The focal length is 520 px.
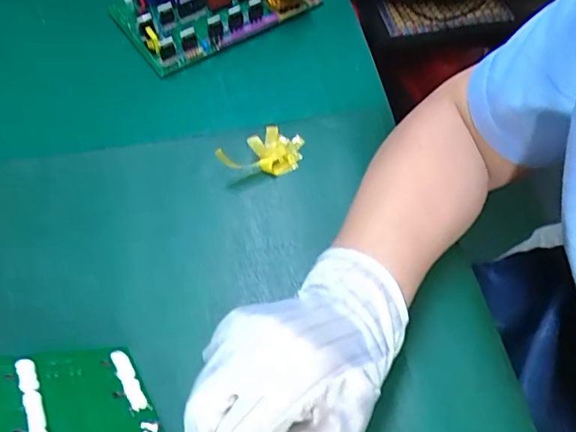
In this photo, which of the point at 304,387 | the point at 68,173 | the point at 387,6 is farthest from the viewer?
the point at 387,6

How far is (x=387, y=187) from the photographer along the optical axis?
352 millimetres

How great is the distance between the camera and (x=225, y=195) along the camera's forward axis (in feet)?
1.396

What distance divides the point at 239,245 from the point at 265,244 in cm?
2.0

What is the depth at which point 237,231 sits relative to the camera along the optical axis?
40.2 centimetres

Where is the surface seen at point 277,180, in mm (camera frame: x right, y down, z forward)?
(-8, -29, 424)

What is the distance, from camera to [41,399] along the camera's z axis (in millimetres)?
265

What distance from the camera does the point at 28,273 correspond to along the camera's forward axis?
0.388 metres

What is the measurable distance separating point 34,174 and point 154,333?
17.9 centimetres

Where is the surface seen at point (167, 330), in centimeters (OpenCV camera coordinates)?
(-8.4, 8.0, 36.2)

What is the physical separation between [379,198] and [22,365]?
0.236 meters

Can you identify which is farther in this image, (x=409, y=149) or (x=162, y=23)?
(x=162, y=23)

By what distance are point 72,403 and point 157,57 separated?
0.342 meters

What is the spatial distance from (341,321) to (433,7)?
806 millimetres

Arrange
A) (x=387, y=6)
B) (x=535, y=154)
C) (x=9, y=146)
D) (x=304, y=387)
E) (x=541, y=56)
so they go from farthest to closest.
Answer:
1. (x=387, y=6)
2. (x=9, y=146)
3. (x=535, y=154)
4. (x=541, y=56)
5. (x=304, y=387)

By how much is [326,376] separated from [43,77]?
504 millimetres

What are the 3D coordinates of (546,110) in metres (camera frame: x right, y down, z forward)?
(0.156, -0.064, 0.314)

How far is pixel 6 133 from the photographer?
60.5 cm

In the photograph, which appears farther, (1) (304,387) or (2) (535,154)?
(2) (535,154)

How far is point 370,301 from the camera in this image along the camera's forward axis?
276 mm

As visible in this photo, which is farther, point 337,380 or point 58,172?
point 58,172

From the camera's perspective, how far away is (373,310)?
0.273 m

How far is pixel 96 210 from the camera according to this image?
0.413 meters
